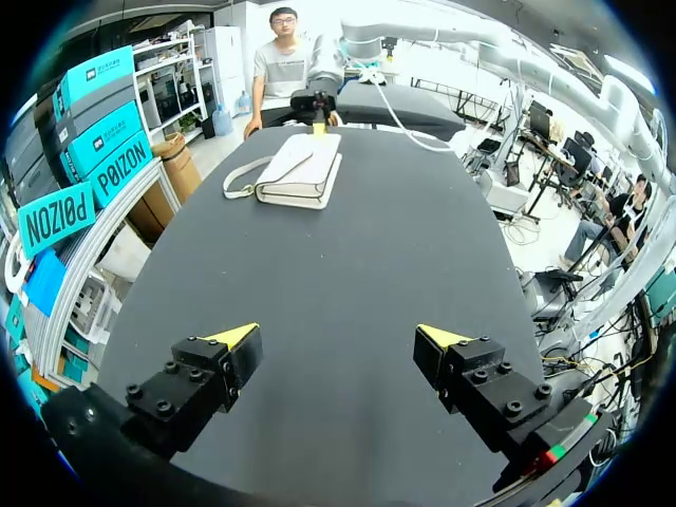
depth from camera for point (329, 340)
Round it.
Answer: Approximately 25cm.
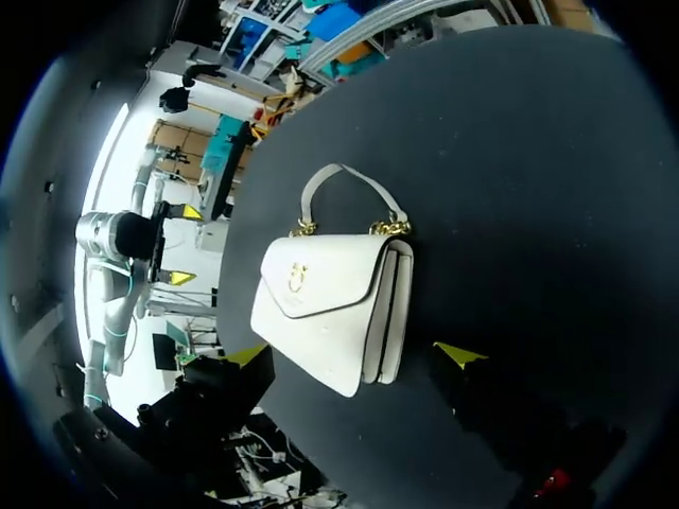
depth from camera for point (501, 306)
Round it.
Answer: Approximately 14cm.
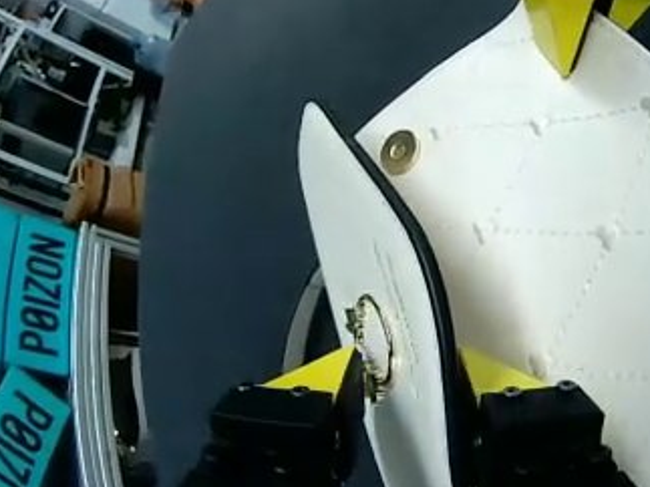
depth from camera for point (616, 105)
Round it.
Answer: Approximately 10cm.
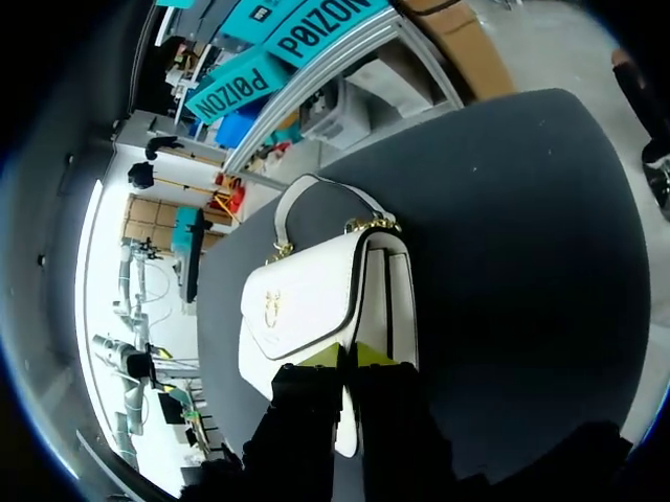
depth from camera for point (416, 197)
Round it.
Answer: Approximately 17cm.
